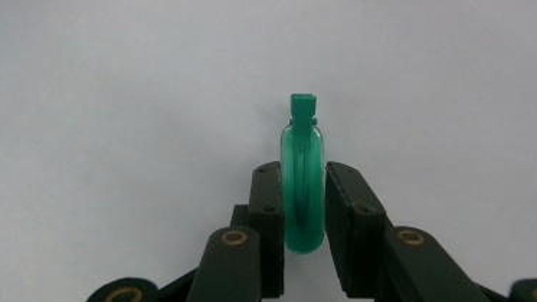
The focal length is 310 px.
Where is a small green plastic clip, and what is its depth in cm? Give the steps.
Location: (301, 137)
Opposite edges: (302, 95), (302, 252)
Size in the image = 252 - 95 = 157 px
Real size ≈ 4.7 cm
Distance = focal length · real size / size in the image = 310 · 4.7 / 157 = 9.3 cm
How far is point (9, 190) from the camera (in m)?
0.130
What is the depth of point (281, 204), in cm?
8.0
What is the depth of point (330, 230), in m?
0.093
